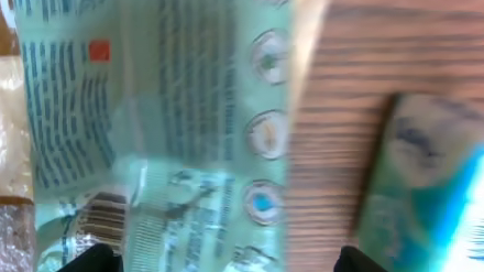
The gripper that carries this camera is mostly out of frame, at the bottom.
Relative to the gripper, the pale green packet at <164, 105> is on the left.
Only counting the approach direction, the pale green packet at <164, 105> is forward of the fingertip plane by 0.5 inches.
